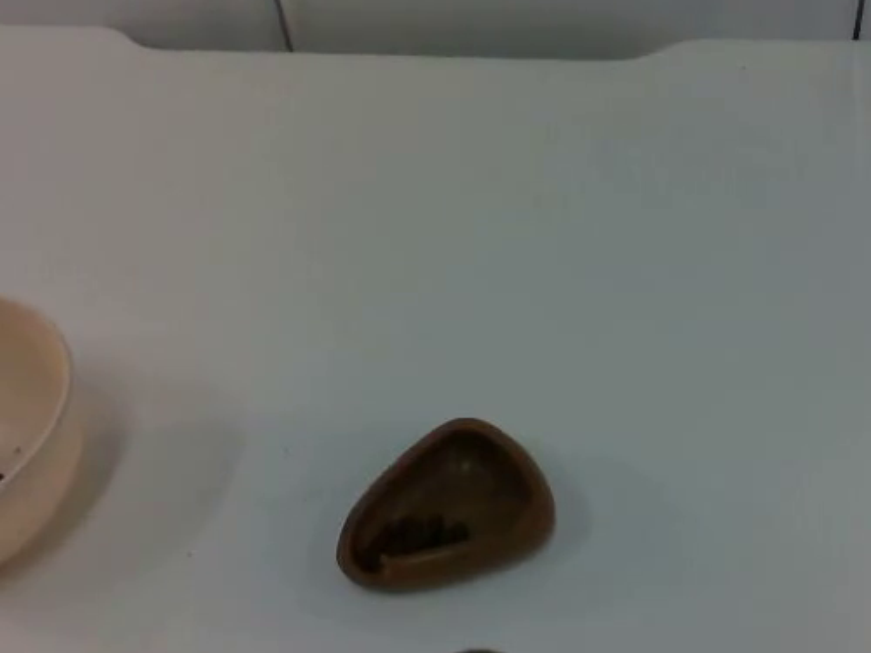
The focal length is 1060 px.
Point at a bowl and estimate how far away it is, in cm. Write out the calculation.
Location: (44, 394)
Edges: (40, 314), (40, 528)
Size in pixels = 528 - 314 = 214 px
Physical size ≈ 9.6 cm
Distance = focal length * physical size / size in pixels = 1060 * 9.6 / 214 = 47.6 cm
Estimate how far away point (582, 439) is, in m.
0.503
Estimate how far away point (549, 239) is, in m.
0.599
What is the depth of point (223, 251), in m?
0.609
